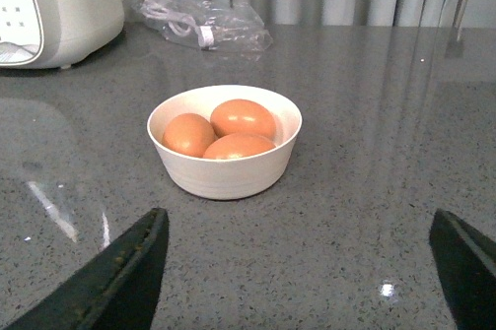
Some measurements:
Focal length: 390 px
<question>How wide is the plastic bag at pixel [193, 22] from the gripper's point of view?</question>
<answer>7.0 cm</answer>
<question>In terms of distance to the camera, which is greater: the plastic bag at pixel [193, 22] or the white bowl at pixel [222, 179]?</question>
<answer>the plastic bag</answer>
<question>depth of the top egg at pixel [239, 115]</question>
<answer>32.4 cm</answer>
